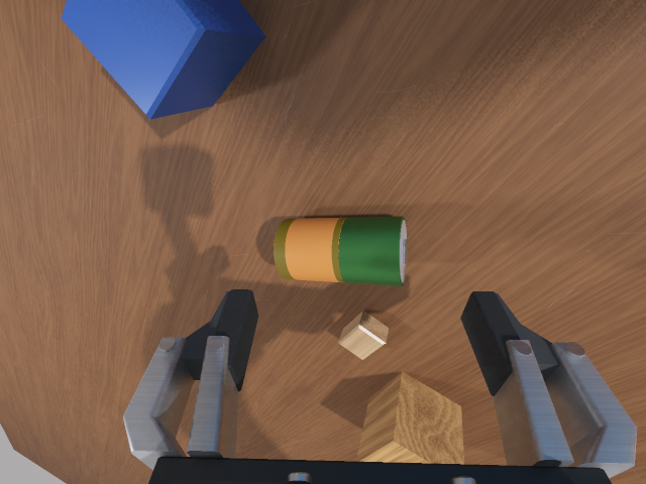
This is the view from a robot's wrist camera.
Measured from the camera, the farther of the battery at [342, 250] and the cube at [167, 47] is the battery.
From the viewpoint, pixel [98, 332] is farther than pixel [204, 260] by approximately 4.6 in.
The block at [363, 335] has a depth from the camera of 7.1 in.
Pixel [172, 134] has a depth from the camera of 6.7 in.
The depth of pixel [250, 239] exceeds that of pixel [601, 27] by 3.7 in.
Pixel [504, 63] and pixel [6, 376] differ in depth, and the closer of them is pixel [504, 63].
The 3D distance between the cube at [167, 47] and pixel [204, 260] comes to 5.6 in.
